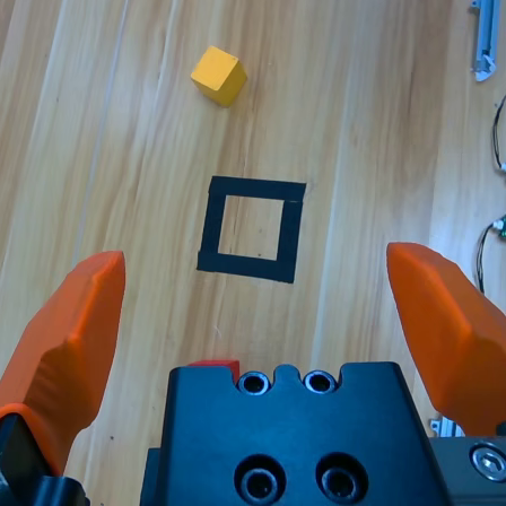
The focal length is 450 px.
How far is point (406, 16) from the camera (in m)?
0.446
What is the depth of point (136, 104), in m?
0.527
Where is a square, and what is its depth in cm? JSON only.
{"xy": [279, 269], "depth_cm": 44.3}
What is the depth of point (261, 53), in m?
0.488
